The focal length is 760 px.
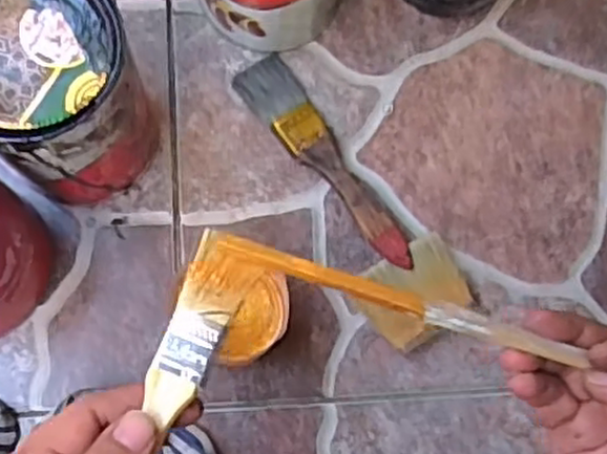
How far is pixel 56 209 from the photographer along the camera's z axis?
0.500 meters

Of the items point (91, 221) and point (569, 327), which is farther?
point (91, 221)

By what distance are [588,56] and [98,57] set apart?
1.166 feet

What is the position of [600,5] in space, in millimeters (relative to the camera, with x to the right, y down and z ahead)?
(214, -159, 568)

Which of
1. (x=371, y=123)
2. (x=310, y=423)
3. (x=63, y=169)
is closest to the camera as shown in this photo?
(x=63, y=169)

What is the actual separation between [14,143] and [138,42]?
177 mm

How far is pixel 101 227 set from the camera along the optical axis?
0.499 metres

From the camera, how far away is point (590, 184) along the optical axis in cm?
54.0

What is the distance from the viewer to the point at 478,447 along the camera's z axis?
0.492 meters

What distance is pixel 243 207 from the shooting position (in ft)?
1.679

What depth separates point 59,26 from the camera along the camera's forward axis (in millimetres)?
396

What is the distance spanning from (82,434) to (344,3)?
1.255ft

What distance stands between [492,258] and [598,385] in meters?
0.216

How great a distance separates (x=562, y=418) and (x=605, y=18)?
343mm

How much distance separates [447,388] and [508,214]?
0.415ft

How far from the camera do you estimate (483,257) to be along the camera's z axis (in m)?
0.520

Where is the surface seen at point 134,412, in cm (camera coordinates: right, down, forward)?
(-6.3, 6.9, 27.7)

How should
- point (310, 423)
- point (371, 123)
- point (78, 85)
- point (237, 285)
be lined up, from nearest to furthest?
point (237, 285) → point (78, 85) → point (310, 423) → point (371, 123)

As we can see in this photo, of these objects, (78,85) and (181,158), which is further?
(181,158)

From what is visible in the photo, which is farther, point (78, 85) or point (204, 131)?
point (204, 131)

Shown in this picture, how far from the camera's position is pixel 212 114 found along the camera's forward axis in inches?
20.66

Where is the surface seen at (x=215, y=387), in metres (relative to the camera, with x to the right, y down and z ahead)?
(-0.056, 0.102, 0.475)

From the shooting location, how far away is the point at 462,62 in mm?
549
